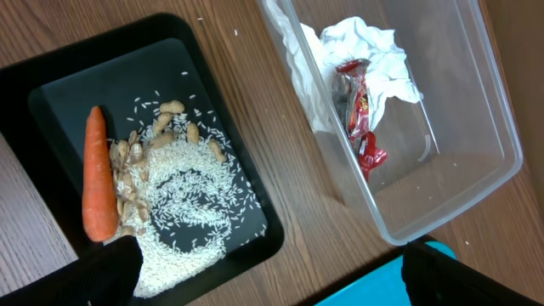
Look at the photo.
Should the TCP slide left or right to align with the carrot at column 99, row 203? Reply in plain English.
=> Hmm, left.
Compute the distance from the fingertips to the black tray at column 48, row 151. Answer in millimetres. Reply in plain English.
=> Distance is 290 mm.
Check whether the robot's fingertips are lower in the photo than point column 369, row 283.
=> No.
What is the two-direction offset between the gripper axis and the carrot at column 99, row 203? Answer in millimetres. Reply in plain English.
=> The gripper should go 170 mm left and 89 mm down.
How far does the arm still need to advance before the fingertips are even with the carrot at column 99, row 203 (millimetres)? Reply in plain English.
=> Approx. 148 mm.
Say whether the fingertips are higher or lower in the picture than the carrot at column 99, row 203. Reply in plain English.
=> In the picture, the fingertips appear lower than the carrot at column 99, row 203.
